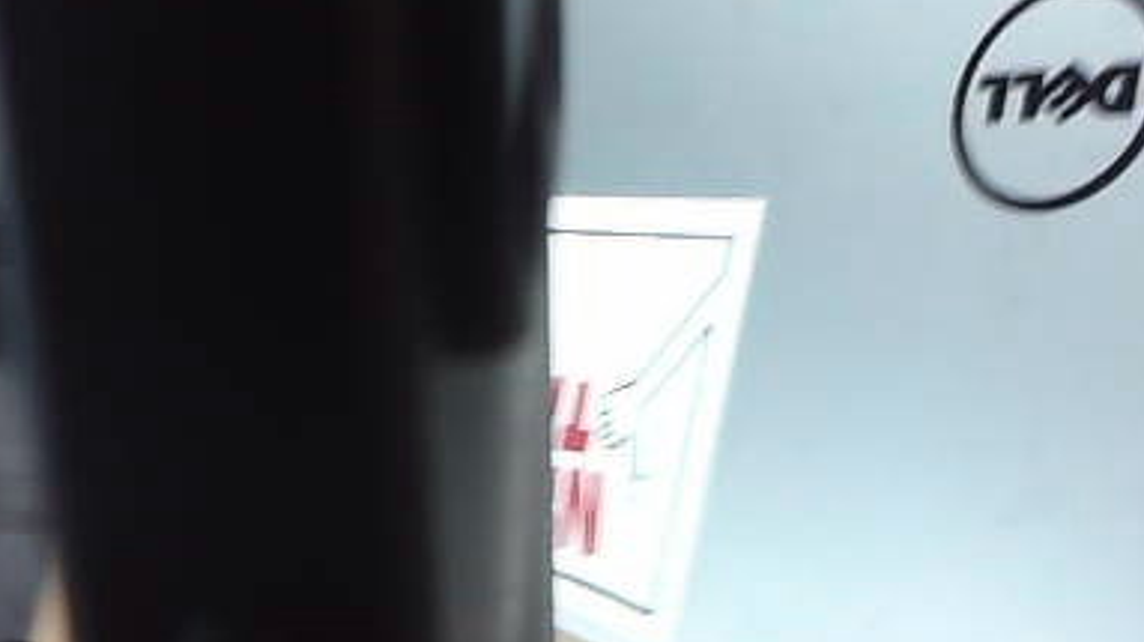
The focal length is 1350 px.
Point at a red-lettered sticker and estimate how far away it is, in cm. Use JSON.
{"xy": [637, 401], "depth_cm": 28.7}
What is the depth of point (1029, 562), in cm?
20.1
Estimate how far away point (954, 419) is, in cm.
21.9
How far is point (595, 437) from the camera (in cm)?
29.5
